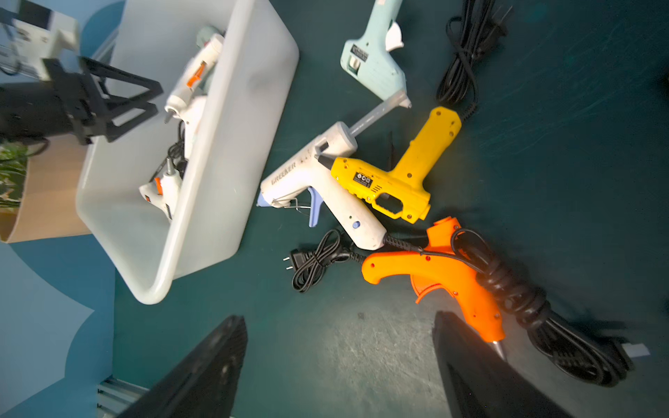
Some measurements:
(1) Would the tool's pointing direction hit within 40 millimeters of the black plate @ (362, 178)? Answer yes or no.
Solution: Yes.
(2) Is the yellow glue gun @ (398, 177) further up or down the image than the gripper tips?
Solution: Up.
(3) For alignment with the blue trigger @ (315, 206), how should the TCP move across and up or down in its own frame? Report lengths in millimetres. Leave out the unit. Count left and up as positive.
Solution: [27, -55]
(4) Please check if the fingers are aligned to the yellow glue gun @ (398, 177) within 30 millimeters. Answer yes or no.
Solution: No.
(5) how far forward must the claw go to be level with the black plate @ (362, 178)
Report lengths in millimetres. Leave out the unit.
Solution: 169
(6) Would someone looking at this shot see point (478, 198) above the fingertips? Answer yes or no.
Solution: Yes.
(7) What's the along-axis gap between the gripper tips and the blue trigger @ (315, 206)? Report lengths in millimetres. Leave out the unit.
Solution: 202
